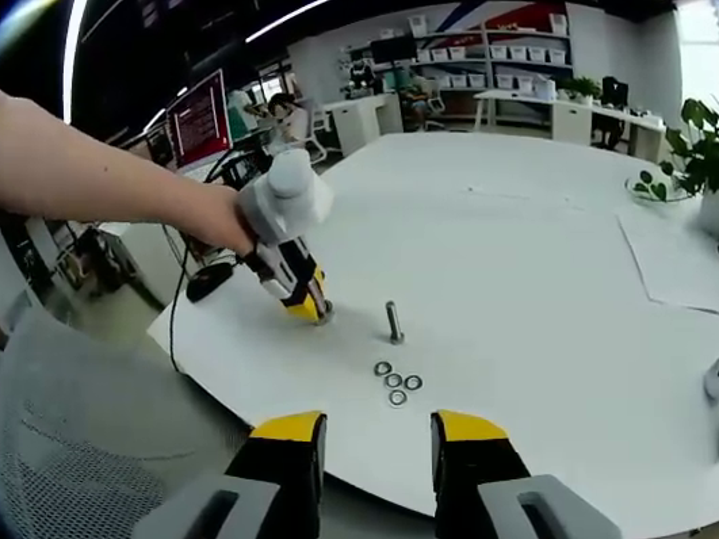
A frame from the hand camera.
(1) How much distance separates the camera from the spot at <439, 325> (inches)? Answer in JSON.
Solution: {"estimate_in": 12.6}
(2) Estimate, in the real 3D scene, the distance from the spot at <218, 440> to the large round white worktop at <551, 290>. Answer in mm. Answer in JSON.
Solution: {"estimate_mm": 457}
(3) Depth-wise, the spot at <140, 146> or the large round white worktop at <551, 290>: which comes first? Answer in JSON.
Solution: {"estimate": "large round white worktop at <551, 290>"}
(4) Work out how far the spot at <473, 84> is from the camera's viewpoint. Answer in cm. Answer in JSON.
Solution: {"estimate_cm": 408.0}
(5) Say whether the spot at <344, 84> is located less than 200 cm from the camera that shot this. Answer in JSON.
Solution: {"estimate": false}
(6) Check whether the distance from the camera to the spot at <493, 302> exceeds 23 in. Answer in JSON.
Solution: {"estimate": false}
